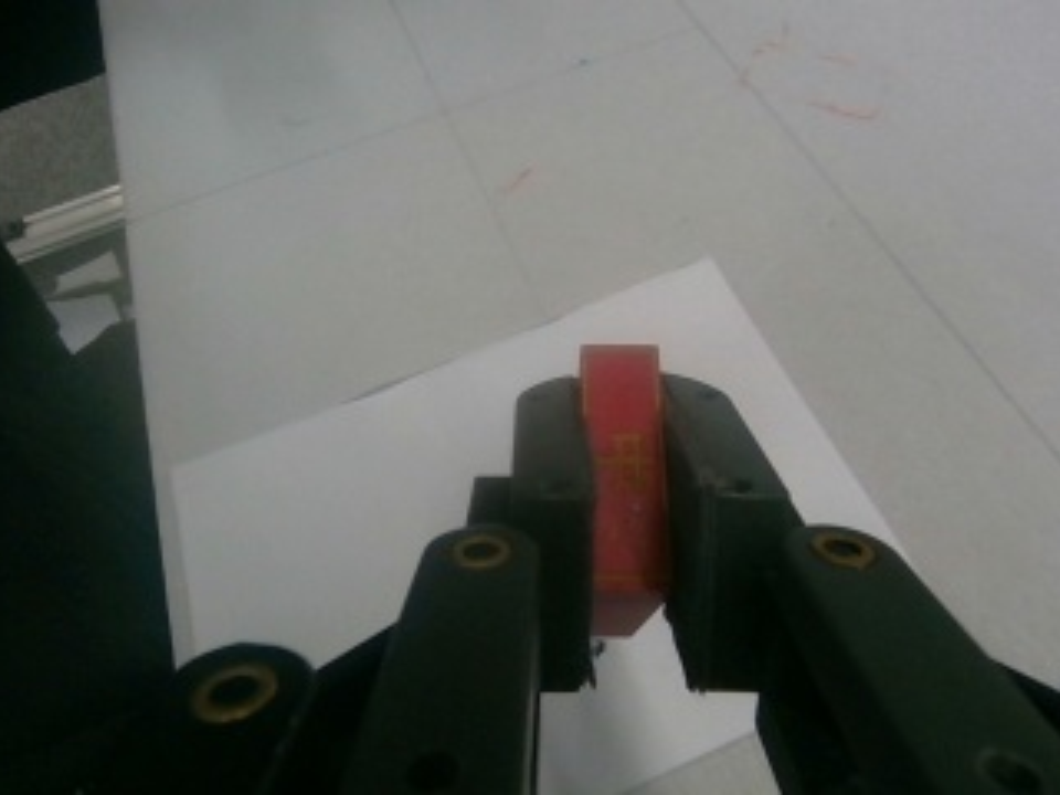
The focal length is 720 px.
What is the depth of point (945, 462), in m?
0.162
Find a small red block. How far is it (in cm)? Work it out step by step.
Location: (621, 481)
Opposite edges: (618, 347), (635, 631)
Size in the image = √((635 − 618)² + (631 − 347)²) = 285 px
Real size ≈ 4.0 cm
Depth = focal length × real size ÷ size in the image = 720 × 4.0 ÷ 285 = 10.1 cm
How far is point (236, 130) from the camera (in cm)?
23.7
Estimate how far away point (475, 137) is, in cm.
22.7
